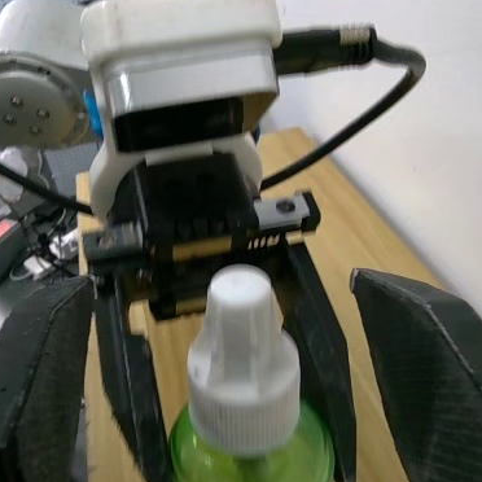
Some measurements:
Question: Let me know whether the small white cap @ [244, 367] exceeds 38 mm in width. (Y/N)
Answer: N

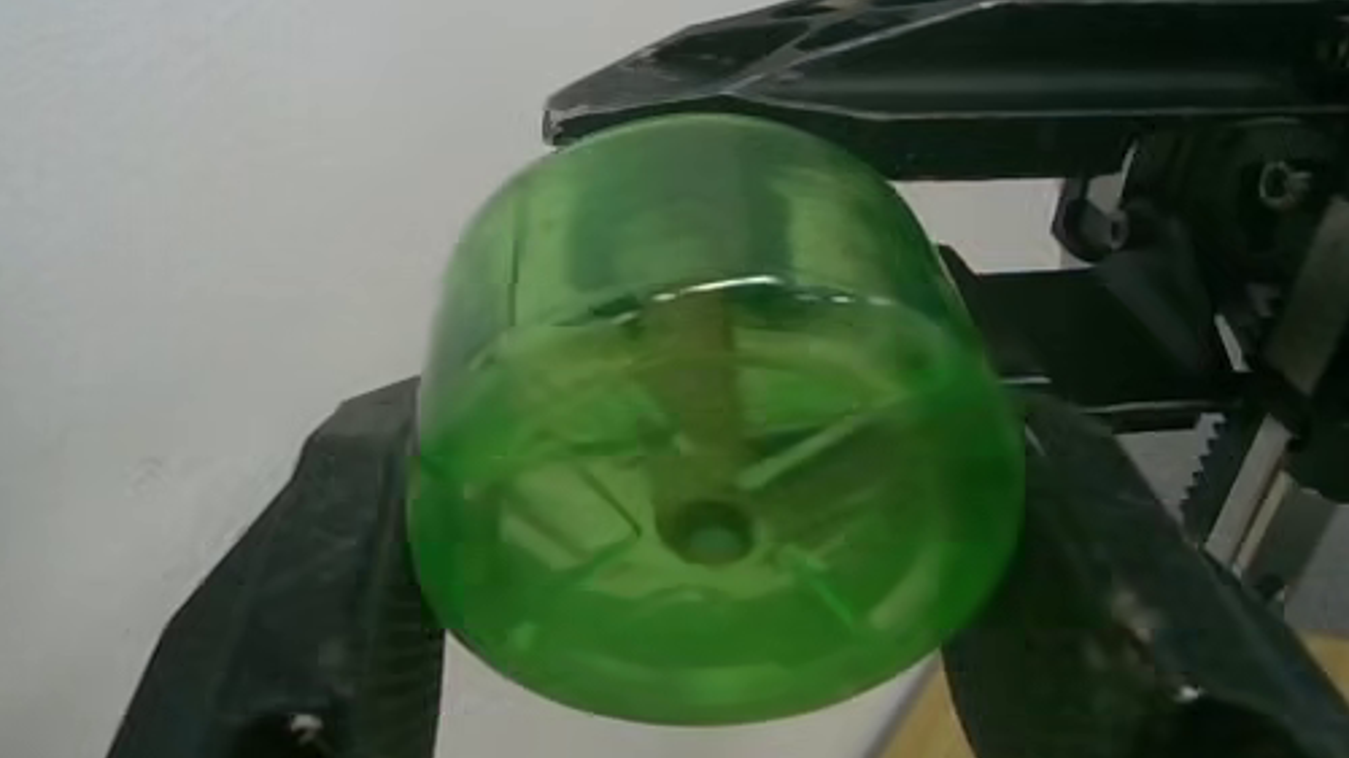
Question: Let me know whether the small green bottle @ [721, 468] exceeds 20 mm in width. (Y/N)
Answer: Y

